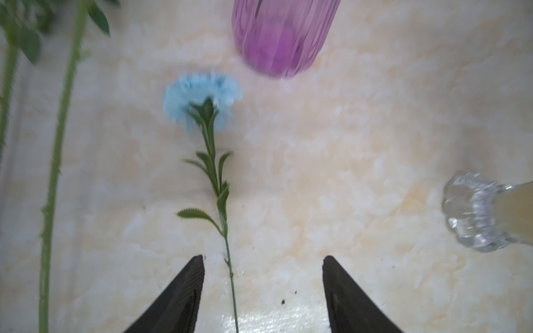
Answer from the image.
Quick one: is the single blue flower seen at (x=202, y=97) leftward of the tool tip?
Yes
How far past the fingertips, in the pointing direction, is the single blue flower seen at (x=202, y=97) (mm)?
Approximately 102 mm.
